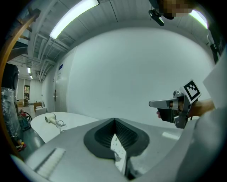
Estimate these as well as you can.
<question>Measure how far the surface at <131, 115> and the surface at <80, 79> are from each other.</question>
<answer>31.8 inches</answer>
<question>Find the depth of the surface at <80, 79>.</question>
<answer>27.8 inches</answer>
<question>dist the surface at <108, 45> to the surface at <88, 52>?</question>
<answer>13.4 inches</answer>
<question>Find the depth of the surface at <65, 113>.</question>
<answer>23.5 inches</answer>
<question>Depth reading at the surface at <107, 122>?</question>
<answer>3.4 inches</answer>
